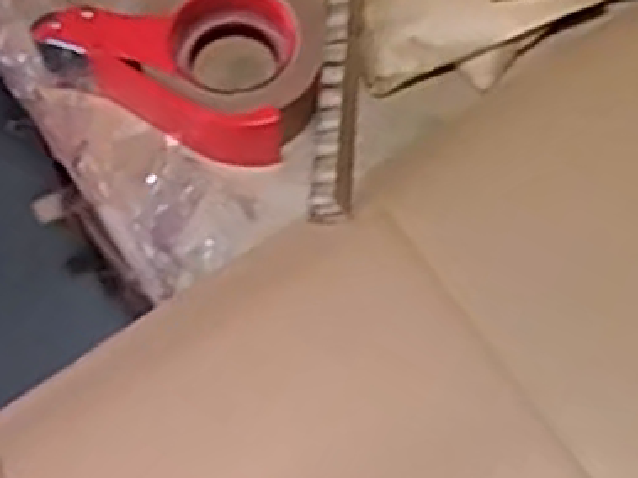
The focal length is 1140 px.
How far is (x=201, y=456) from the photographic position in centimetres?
62.5

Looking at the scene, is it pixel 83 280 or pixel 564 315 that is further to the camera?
pixel 83 280

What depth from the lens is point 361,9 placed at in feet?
2.47

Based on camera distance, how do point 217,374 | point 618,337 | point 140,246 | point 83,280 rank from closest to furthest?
point 217,374, point 140,246, point 618,337, point 83,280

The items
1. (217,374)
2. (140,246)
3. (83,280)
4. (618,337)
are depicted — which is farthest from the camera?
(83,280)

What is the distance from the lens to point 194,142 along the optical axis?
74.4 cm

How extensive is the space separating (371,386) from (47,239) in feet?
3.10

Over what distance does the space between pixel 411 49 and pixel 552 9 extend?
99mm

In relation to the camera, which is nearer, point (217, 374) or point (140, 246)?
point (217, 374)

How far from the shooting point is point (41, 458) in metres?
0.62

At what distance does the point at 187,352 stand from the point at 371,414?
108 mm

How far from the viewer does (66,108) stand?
2.559ft

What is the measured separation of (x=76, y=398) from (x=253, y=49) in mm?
271

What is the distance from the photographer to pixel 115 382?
0.62m

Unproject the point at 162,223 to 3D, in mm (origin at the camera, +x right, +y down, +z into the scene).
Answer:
(-101, -10, 739)

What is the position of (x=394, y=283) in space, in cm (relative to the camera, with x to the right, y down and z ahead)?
(4.3, 2.5, 65.5)

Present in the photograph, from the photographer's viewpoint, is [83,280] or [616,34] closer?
[616,34]

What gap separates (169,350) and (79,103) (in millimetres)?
229

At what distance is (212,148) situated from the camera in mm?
745

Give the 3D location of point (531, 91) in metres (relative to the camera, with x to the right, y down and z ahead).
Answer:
(0.142, -0.099, 0.762)

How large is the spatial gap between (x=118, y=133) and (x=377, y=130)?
171mm

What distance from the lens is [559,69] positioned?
76.5 cm

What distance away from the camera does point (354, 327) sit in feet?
2.12
